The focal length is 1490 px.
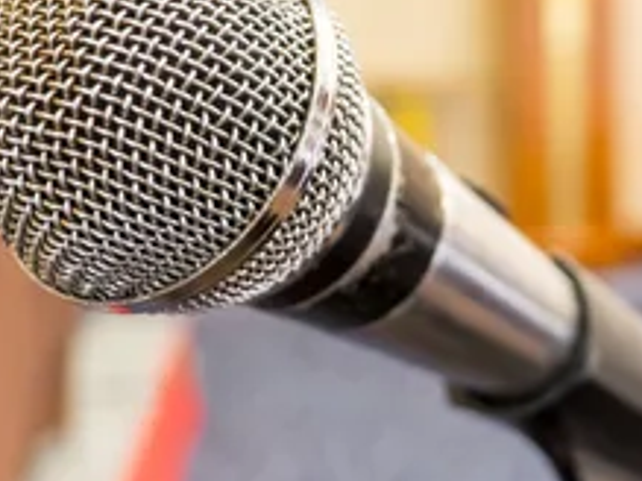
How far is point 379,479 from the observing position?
13.0 feet

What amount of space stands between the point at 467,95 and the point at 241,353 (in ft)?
7.78

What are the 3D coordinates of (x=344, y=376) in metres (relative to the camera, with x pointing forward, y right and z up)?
(5.04, 0.08, -0.46)

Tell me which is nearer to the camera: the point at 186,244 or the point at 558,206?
the point at 186,244

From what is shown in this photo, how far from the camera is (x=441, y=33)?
7225mm

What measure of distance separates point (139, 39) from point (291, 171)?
6 centimetres

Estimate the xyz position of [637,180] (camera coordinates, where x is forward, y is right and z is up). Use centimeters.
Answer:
(727, 157, 30)

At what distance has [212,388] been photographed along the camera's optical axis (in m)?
4.90

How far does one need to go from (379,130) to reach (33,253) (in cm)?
12

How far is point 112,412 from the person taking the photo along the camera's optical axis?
4.08 m

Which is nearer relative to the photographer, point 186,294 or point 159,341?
point 186,294

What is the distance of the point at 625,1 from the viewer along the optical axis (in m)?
7.11

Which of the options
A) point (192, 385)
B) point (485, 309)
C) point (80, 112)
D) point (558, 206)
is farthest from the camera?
point (558, 206)

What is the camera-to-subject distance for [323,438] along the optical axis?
171 inches

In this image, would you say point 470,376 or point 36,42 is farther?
point 470,376

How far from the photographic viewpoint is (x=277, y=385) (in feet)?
16.2

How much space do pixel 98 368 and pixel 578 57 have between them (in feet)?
10.7

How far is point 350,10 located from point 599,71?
1231 millimetres

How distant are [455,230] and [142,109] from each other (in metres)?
0.14

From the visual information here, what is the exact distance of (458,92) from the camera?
719 cm

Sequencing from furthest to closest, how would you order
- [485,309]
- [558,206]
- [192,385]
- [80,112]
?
1. [558,206]
2. [192,385]
3. [485,309]
4. [80,112]

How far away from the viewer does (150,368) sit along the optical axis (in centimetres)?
443

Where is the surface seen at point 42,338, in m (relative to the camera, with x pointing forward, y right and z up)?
(3.53, -0.65, -0.23)
